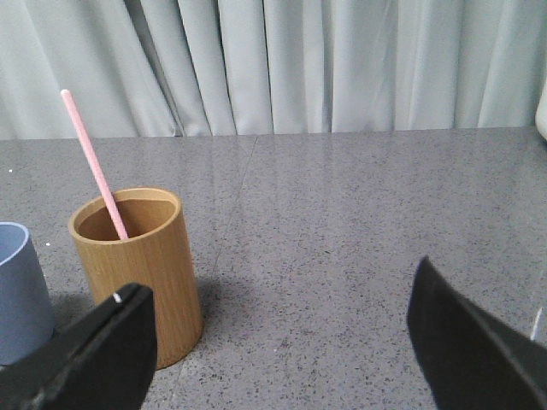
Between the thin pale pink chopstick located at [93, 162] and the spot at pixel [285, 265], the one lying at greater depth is the spot at pixel [285, 265].
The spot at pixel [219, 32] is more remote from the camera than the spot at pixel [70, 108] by thirty-nine centimetres.
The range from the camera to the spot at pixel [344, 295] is forty-one centimetres.
